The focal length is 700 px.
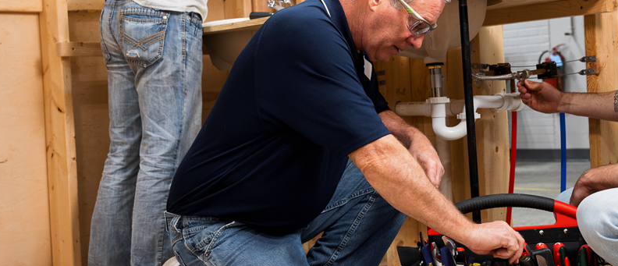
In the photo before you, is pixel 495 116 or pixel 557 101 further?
pixel 495 116

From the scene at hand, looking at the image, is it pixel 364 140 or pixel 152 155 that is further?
pixel 152 155

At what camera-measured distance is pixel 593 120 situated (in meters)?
2.22

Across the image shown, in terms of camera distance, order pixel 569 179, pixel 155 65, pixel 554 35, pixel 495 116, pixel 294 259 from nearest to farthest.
pixel 294 259, pixel 155 65, pixel 495 116, pixel 569 179, pixel 554 35

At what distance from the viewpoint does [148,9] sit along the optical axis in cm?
210

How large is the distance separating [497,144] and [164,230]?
122cm

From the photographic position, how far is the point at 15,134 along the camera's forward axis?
2.45 metres

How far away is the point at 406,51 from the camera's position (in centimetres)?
226

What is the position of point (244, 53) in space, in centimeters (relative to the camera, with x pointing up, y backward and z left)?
(17, -151, 14)

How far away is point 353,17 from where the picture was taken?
1.53 metres

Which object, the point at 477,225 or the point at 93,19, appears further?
the point at 93,19

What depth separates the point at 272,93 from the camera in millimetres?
1420

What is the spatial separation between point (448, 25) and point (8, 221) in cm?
163

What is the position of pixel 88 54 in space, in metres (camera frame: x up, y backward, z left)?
(0.28, -2.45, 0.77)

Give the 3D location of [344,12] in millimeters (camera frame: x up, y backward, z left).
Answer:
(267, -1527, -79)

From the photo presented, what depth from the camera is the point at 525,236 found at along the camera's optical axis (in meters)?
1.55

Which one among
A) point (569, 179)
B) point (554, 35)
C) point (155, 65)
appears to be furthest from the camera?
point (554, 35)

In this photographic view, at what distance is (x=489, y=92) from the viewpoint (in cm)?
246

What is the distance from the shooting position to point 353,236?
1.79 meters

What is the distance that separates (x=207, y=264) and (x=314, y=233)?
0.37 meters

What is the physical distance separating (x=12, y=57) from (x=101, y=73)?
326 mm

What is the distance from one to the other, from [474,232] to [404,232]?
127cm

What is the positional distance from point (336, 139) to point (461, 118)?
1055 millimetres
